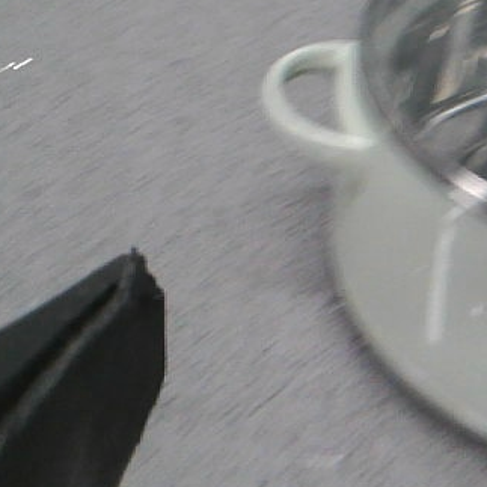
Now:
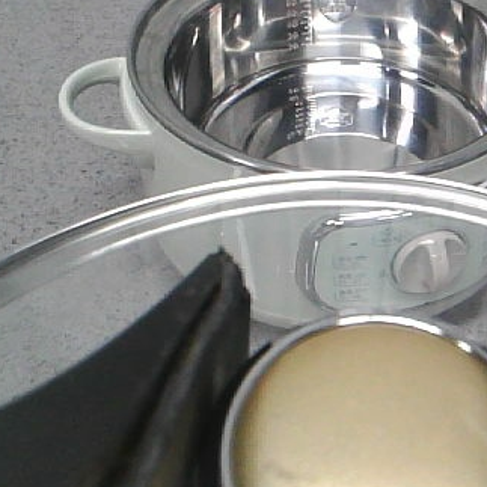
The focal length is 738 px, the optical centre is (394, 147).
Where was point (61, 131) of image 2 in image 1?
[242, 120]
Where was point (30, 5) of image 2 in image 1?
out of view
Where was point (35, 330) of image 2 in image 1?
[180, 356]
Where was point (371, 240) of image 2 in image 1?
out of view
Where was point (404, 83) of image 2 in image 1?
out of view
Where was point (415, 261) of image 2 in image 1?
out of view
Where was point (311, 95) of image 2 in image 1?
out of view
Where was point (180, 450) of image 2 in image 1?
on the gripper
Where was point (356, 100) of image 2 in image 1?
out of view
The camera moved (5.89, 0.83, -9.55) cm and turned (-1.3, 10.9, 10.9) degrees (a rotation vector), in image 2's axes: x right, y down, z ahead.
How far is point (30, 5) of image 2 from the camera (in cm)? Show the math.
In image 1: out of view, so can't triangulate
Estimated depth ~ 67.6 cm
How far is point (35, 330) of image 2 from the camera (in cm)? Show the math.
In image 1: (180, 356)
Lens distortion: small
Corrected for the turn = (180, 356) rotated by (1.3, -10.9, -10.9) degrees = (66, 405)
Disparity in y = 405 - 330 = 75 px
Pixels from centre = 405 - 147 = 258 px
Depth = (focal length * move down - pixels from centre * move ahead) / disparity = (738 * 0.83 - 258 * (-9.55)) / 75 = (612.54 - (-2463.9)) / 75 = 3076.44 / 75 = 41.0 cm
